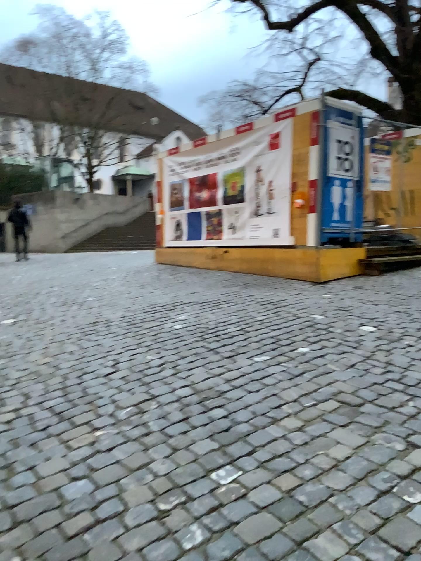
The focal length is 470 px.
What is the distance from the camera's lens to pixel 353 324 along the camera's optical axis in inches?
181

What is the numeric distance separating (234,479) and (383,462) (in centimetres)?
73

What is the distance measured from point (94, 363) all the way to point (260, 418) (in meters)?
1.61

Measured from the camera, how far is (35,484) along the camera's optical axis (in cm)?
218

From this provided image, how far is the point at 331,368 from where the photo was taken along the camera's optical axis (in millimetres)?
3484

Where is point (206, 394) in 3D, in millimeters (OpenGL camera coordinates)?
(-23, -799, -3094)

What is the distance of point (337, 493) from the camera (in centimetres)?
202

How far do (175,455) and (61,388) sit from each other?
4.21 feet

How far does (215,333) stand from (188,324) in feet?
1.42

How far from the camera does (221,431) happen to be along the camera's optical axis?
8.51 feet

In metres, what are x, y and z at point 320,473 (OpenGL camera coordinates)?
(0.52, -0.93, -2.18)

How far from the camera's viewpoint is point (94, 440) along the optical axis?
2.55 meters

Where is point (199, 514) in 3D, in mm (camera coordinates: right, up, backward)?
(-42, -995, -1922)

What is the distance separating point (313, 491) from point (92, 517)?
3.13 feet

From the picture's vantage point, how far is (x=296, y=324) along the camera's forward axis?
4715 millimetres

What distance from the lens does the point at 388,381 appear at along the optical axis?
3.20 m

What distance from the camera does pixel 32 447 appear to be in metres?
2.52
